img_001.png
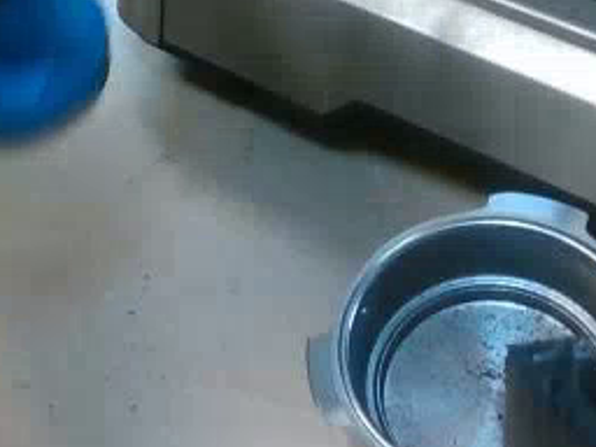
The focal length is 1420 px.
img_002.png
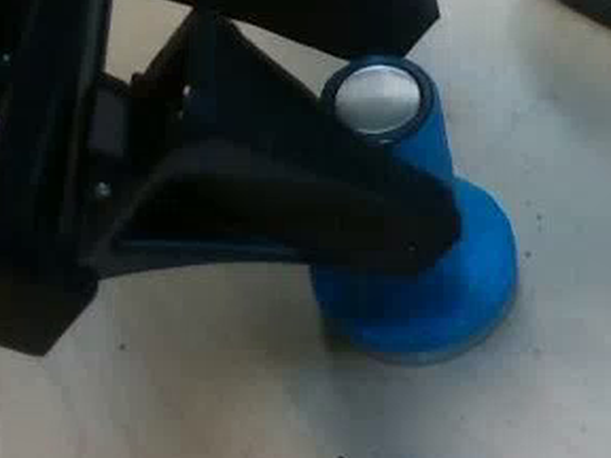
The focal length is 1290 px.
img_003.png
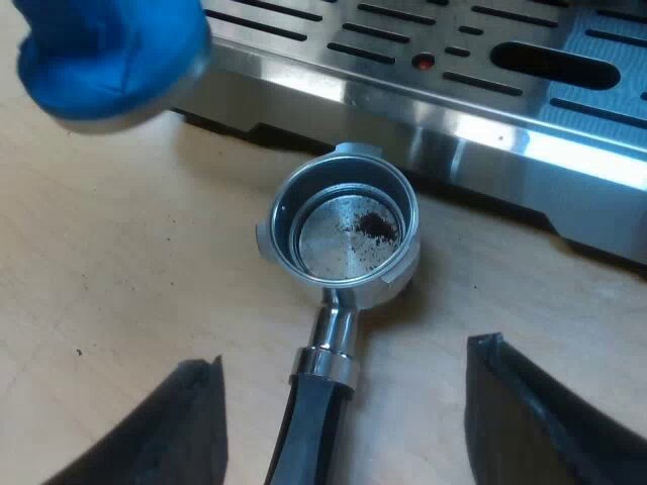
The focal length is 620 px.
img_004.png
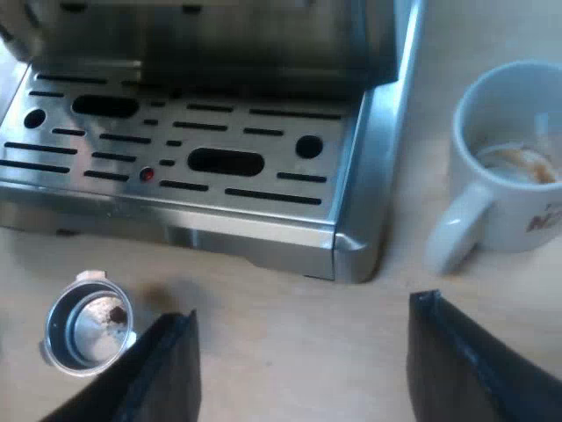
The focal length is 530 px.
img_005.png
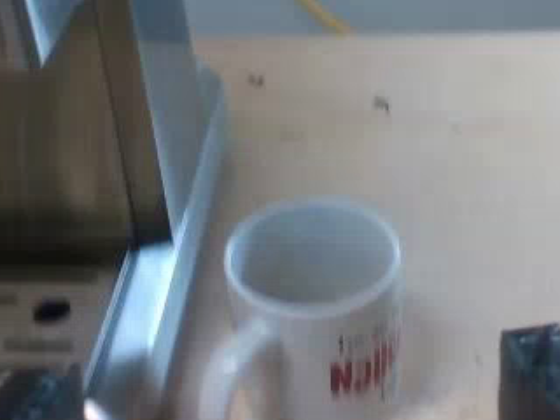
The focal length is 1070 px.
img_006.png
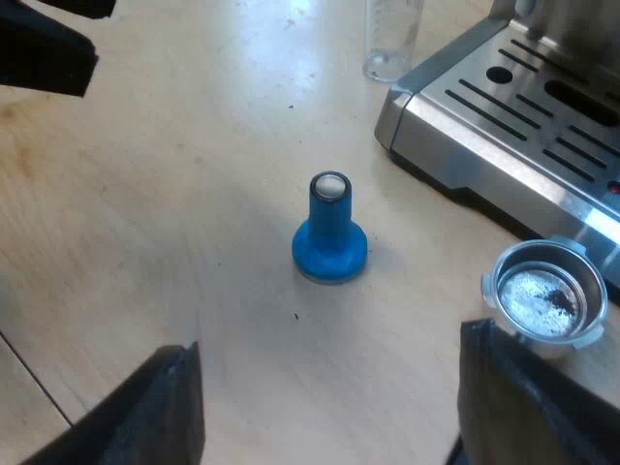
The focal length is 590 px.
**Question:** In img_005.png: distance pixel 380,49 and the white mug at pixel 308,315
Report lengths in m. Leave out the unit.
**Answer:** 0.389

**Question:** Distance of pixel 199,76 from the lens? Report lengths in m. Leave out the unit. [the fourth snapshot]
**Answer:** 0.403

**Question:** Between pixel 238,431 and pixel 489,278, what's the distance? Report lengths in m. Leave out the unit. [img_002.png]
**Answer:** 0.070

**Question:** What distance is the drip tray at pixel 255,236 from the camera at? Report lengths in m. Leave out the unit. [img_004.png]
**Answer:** 0.347

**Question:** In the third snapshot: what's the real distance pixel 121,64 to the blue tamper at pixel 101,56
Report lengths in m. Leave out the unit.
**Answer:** 0.005

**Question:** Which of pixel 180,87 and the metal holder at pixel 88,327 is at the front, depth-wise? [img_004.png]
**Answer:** metal holder at pixel 88,327

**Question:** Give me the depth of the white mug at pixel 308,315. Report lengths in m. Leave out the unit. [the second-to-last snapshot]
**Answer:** 0.464

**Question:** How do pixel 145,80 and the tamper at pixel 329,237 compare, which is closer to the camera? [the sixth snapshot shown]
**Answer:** tamper at pixel 329,237

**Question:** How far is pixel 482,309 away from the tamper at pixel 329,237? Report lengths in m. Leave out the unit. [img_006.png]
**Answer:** 0.109

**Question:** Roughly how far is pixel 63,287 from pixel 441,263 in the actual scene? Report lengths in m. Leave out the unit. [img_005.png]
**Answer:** 0.217

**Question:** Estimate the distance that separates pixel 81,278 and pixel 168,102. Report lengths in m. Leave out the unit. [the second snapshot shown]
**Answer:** 0.033

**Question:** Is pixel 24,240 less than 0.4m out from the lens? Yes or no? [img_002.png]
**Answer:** yes

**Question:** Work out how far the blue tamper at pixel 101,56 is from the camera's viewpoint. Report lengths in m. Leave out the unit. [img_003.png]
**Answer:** 0.146

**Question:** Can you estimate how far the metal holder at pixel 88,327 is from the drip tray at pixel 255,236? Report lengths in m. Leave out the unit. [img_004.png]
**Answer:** 0.123

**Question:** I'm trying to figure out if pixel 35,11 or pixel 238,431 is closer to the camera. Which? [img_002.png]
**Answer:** pixel 35,11

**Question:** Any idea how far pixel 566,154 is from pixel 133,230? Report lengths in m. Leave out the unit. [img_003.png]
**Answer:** 0.219

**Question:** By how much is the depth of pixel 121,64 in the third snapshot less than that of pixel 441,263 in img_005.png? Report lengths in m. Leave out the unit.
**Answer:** 0.471

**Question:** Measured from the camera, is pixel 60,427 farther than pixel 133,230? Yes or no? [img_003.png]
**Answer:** no

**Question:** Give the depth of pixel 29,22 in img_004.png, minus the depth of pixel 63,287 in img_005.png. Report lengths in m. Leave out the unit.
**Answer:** -0.135

